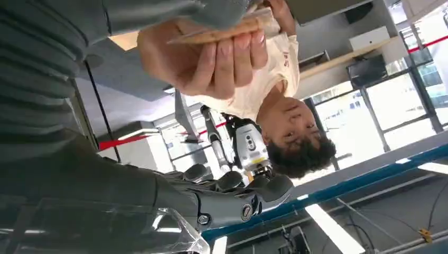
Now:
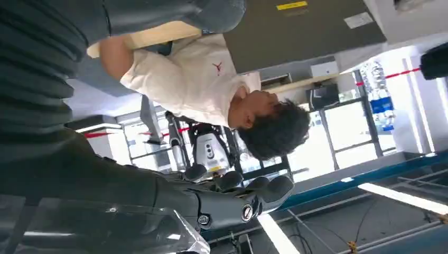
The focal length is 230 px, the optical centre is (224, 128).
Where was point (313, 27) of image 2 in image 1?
out of view
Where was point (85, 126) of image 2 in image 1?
[126, 133]
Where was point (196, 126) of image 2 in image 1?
[234, 119]
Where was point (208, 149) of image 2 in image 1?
[249, 141]
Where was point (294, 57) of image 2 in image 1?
out of view
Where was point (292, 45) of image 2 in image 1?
out of view
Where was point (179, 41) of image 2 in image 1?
hidden
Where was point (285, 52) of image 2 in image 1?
out of view
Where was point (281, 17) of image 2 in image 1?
out of view
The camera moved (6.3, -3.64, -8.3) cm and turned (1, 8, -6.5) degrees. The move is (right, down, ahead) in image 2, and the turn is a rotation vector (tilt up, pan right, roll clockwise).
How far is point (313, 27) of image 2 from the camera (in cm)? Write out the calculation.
Match in image 1: out of view, so can't triangulate
Depth by eye ≈ 49.7 cm
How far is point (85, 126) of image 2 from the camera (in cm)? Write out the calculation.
Match in image 1: (126, 133)
Lens distortion: small
Corrected for the turn = (126, 133) rotated by (-1, -8, 6.5) degrees = (85, 124)
Disparity in y = 124 − 126 = -2 px, too small to triangulate
Depth by eye ≈ 415.8 cm
